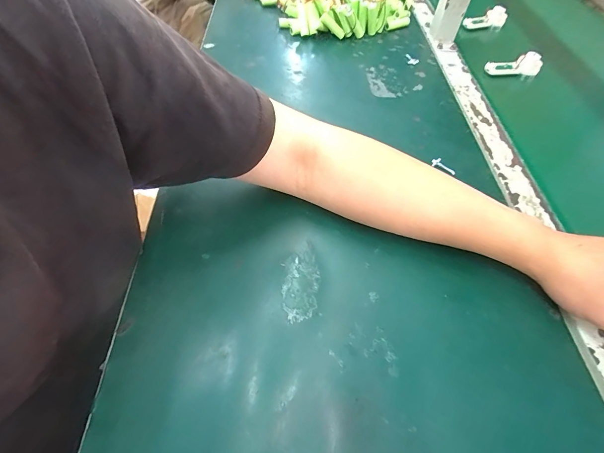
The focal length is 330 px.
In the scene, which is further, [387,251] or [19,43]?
[387,251]

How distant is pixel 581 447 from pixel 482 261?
158 mm

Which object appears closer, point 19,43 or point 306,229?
point 19,43

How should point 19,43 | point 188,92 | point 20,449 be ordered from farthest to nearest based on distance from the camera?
point 20,449 → point 188,92 → point 19,43

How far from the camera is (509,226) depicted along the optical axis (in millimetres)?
292

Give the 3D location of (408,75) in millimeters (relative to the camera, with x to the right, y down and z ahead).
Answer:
(173, -245, 538)

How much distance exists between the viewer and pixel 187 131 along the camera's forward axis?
9.62 inches

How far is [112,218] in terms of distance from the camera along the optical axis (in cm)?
24.8

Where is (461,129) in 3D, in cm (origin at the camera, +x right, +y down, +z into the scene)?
(22.3, -13.6, 46.1)

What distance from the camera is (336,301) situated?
30.2cm

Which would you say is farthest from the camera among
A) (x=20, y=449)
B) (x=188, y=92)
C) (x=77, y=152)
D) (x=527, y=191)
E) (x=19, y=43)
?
(x=527, y=191)

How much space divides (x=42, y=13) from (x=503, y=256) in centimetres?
37.4

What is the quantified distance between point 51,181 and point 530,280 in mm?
400

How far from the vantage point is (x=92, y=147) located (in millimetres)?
205

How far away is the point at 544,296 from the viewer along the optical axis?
1.030 feet

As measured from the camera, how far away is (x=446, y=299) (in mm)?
310

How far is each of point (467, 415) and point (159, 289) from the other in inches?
10.74

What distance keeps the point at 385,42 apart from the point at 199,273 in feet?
1.722

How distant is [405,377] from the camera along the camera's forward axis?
26.8cm

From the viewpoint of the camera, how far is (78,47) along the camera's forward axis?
17.5 cm

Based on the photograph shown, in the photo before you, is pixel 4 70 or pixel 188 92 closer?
pixel 4 70

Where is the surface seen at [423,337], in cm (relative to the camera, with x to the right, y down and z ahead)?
(10.7, 9.7, 28.9)

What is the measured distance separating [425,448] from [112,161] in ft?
0.977
